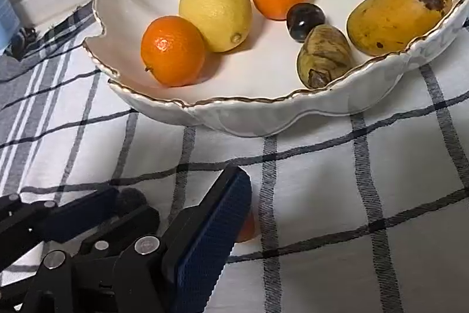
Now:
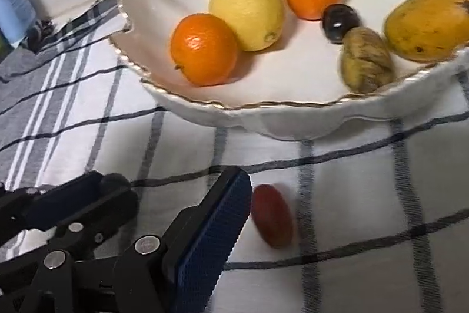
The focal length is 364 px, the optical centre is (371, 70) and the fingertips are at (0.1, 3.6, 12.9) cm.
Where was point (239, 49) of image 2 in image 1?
[207, 50]
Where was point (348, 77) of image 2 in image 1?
[302, 73]
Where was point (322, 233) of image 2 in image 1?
[283, 228]
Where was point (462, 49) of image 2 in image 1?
[415, 42]
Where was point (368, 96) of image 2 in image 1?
[318, 91]
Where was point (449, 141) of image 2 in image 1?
[410, 135]
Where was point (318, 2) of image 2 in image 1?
[284, 1]
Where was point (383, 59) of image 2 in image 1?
[339, 55]
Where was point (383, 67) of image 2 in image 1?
[338, 62]
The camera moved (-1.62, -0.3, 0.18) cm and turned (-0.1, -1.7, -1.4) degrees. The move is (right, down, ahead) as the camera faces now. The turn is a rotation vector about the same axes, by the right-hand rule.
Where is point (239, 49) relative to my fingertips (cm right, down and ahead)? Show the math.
Same point in image 1: (207, 50)
Lens distortion: too large to triangulate
Estimated depth ~ 23.5 cm
Right of the camera ~ -8.9 cm
Down from the camera ~ -1.4 cm
From the fingertips = (right, down, depth) - fingertips = (-8.9, -1.4, 23.5) - (0.1, 3.6, 12.9) = (-9.0, -5.0, 10.6) cm
If I closed now, would that point be between the fingertips? no
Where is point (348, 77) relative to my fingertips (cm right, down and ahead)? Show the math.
Same point in image 1: (302, 73)
Lens distortion: small
Corrected for the turn = (302, 73) rotated by (0.1, 1.7, 1.4) degrees = (313, 71)
Disparity in x = 313 - 348 = -35 px
Pixels from centre = 313 - 371 = -58 px
Depth = (focal length * move right - pixels from centre * move ahead) / disparity = (364 * (-1.62) - (-58) * 0.18) / (-35) = (-589.68 - (-10.44)) / (-35) = -579.24 / (-35) = 16.5 cm
Right of the camera = (x - centre x) * depth / focal length = (348 - 371) * 16.5 / 364 = -1.0 cm
Down from the camera = (y - centre y) * depth / focal length = (77 - 70) * 16.5 / 364 = 0.3 cm
From the fingertips = (right, down, depth) - fingertips = (-1.0, 0.3, 16.5) - (0.1, 3.6, 12.9) = (-1.1, -3.3, 3.6) cm
If I closed now, would that point be between the fingertips? no
